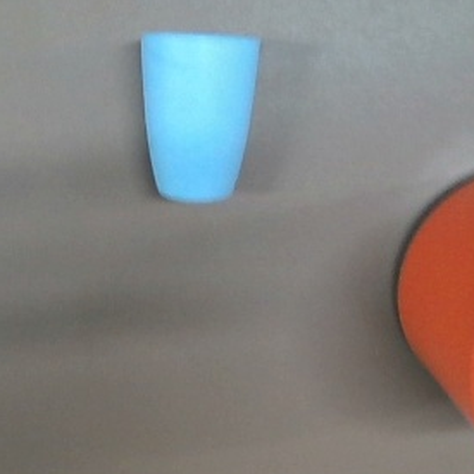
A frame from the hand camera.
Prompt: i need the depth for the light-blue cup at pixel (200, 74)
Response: 0.417 meters.

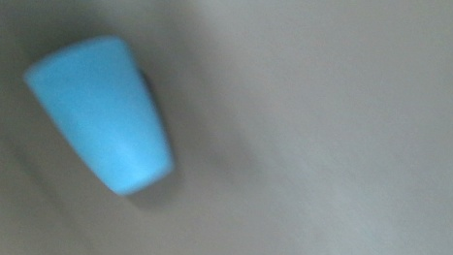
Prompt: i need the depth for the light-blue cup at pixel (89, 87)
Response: 0.258 meters.

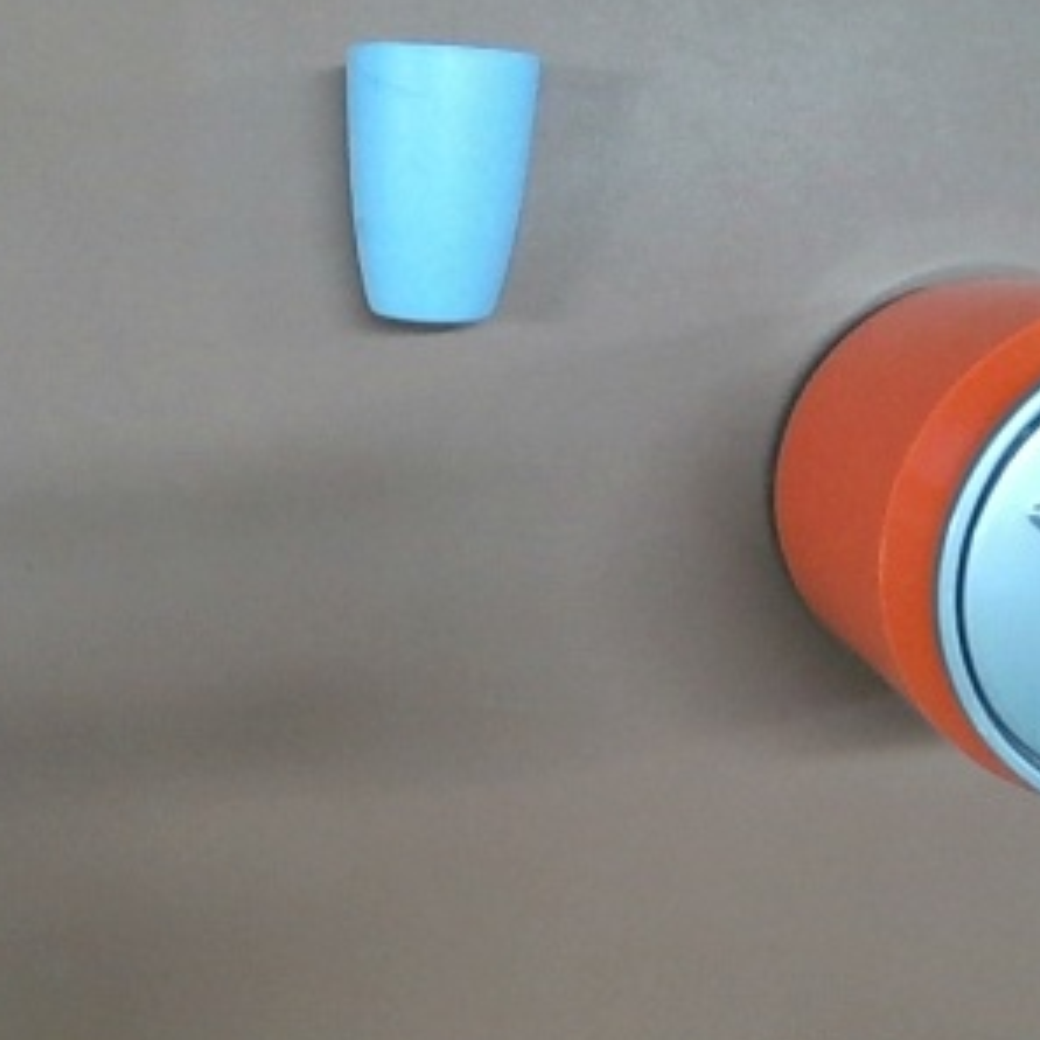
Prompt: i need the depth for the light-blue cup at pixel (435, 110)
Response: 0.524 meters.

